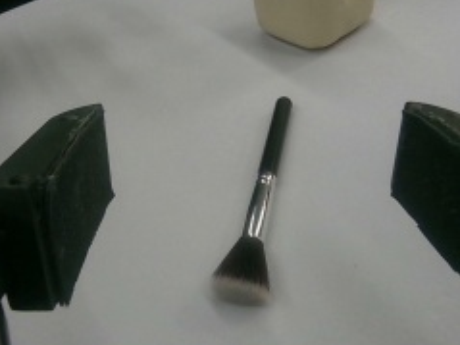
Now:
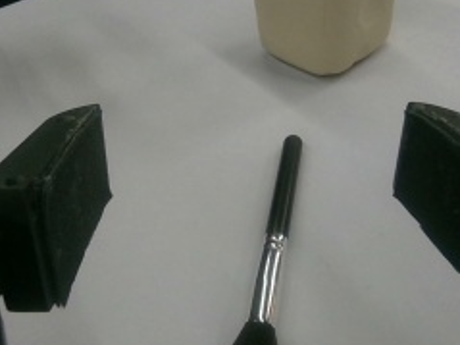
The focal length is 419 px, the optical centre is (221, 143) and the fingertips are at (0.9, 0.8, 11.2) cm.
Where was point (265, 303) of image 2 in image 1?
[255, 222]
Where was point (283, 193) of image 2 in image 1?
[273, 141]
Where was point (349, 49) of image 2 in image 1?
[335, 24]
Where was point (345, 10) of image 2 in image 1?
out of view
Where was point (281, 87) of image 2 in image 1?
[275, 60]
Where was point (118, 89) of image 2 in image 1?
[131, 68]
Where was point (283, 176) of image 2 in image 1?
[274, 130]
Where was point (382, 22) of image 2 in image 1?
out of view
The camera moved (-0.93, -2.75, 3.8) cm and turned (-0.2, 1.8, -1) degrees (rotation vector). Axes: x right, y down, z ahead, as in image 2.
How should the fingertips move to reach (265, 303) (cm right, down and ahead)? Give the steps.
Match in image 1: (255, 222)
Lens distortion: small
Without the rotation = (255, 222) rotated by (0.2, -1.8, 1) degrees = (240, 221)
Shift in y = 221 − 303 = -82 px
Pixels from centre = 221 − 143 = 78 px
Depth = (focal length × move down − pixels from centre × move ahead) ÷ shift = (419 × (-2.75) − 78 × 3.8) ÷ (-82) = (-1152.25 − 296.4) ÷ (-82) = -1448.65 ÷ (-82) = 17.7 cm
Right of the camera = (x − centre x) × depth ÷ focal length = (265 − 221) × 17.7 ÷ 419 = 1.9 cm
Down from the camera = (y − centre y) × depth ÷ focal length = (303 − 143) × 17.7 ÷ 419 = 6.8 cm
From the fingertips = (right, down, depth) − fingertips = (1.9, 6.8, 17.7) − (0.9, 0.8, 11.2) = (1.0, 6.0, 6.5) cm
If I closed now, would that point be between the fingertips? no
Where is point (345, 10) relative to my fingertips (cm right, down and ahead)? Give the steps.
Match in image 1: out of view, so can't triangulate
Depth ≈ 26.7 cm
Right of the camera = (x − centre x) × depth ÷ focal length = (345 − 221) × 26.7 ÷ 419 = 7.9 cm
Down from the camera = (y − centre y) × depth ÷ focal length = (10 − 143) × 26.7 ÷ 419 = -8.5 cm
From the fingertips = (right, down, depth) − fingertips = (7.9, -8.5, 26.7) − (0.9, 0.8, 11.2) = (7.0, -9.3, 15.5) cm
If I closed now, would that point be between the fingertips? no
